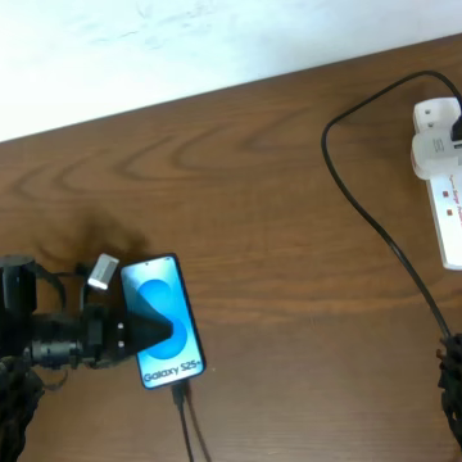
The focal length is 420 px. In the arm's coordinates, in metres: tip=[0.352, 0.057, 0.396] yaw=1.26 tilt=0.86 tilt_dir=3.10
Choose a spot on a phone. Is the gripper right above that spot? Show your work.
Phone: at (171, 361)
Where the gripper would land: (331, 397)
Gap right in the image: about -0.186 m
Gap up in the image: about 0.040 m
Image right, in the arm's axes = (cos(yaw), sin(yaw)) = (cos(1.26), sin(1.26)) = (0.306, 0.952)
Image up, in the arm's axes = (-sin(yaw), cos(yaw)) = (-0.952, 0.306)
Move = gap right * image right + gap up * image up = -0.186 * (0.306, 0.952) + 0.040 * (-0.952, 0.306) = (-0.095, -0.165) m
Goal = tip + move = (0.352, 0.057) + (-0.095, -0.165) = (0.257, -0.108) m
Distance to move = sqrt((-0.095)^2 + (-0.165)^2) = 0.190 m
Lined up (within 0.02 m)? 0.190 >= 0.02, so no
